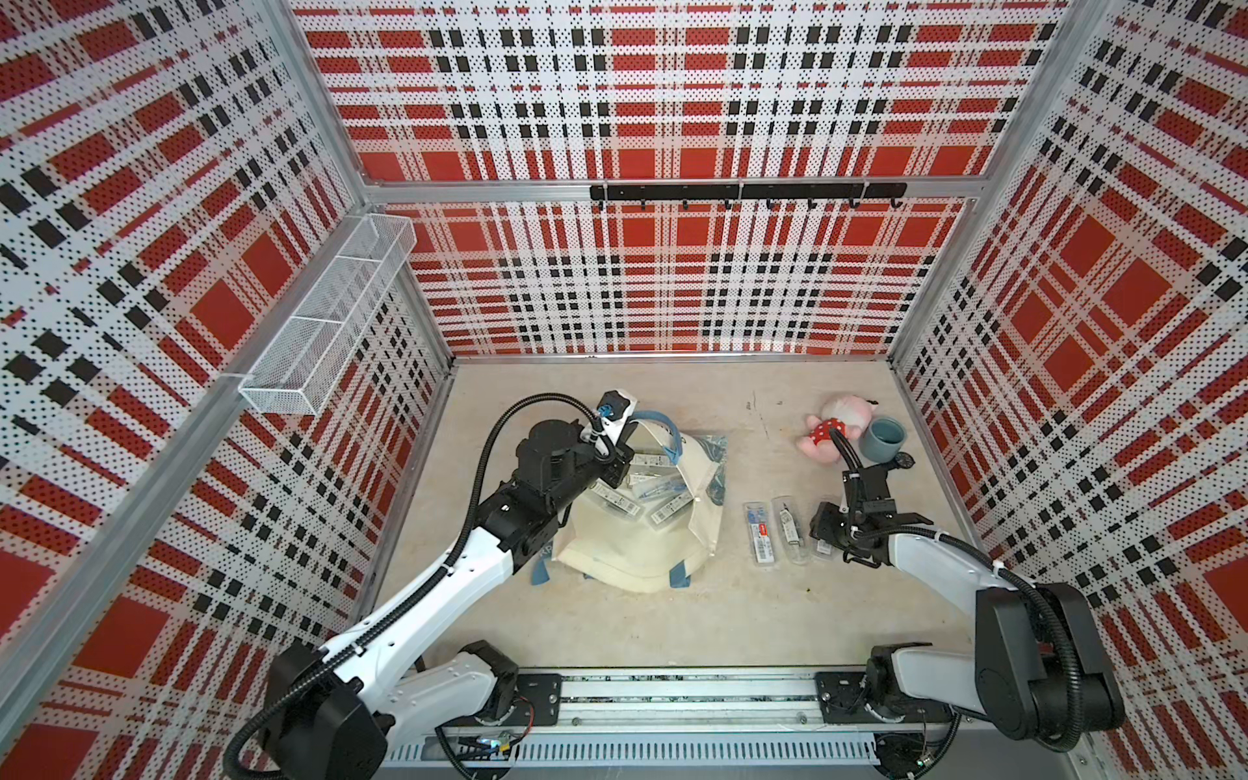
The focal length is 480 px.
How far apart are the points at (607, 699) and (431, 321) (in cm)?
91.1
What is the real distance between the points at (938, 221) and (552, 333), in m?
0.909
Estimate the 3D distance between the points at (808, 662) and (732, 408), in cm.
54.3
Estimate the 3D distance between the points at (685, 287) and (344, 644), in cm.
93.7
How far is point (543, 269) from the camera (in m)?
1.087
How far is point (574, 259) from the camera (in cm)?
106.7
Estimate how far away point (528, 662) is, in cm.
79.1
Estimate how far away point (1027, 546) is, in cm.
85.2
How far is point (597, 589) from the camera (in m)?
0.858
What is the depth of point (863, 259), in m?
1.063
